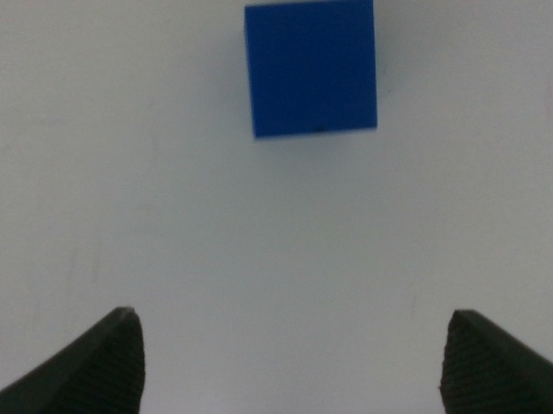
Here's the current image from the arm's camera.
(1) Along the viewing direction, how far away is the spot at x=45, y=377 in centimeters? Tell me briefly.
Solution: Looks like 8.3 centimetres.
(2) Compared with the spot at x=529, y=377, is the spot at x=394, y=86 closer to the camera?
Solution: no
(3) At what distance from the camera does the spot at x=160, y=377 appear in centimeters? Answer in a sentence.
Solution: The spot at x=160, y=377 sits about 28.8 centimetres away.
